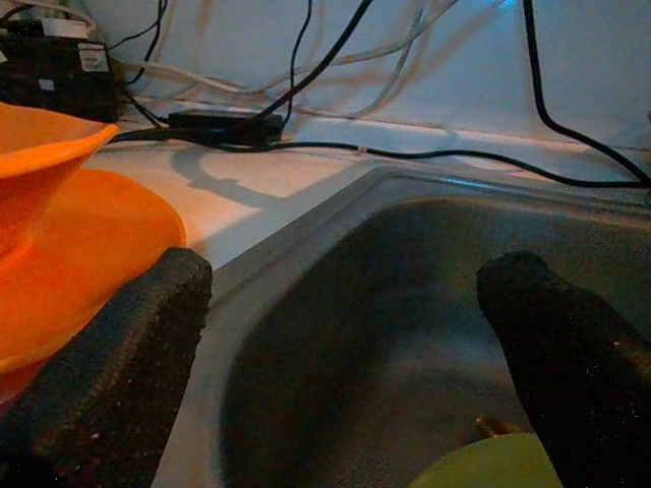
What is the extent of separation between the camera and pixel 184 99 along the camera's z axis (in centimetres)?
54.5

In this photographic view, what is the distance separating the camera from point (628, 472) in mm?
60

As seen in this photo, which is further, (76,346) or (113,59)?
(113,59)

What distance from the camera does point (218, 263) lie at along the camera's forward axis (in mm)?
209

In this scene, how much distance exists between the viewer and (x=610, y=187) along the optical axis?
0.375 metres

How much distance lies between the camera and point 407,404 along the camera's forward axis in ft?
1.136

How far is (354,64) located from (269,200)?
0.711 feet

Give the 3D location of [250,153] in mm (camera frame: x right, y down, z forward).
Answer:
(-83, -92, 445)

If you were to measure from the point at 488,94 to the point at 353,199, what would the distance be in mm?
196

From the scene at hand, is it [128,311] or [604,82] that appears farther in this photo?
[604,82]

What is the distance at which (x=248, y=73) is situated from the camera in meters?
0.487

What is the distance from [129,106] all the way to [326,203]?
15.95 inches

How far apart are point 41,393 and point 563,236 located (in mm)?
364

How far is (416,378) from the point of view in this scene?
36.5cm

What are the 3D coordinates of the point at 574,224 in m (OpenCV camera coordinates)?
(0.201, -0.010, 0.329)

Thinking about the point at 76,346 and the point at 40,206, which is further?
the point at 40,206

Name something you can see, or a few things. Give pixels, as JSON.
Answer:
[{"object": "green dish", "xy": [487, 464]}]

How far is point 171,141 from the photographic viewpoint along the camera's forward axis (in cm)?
47.7
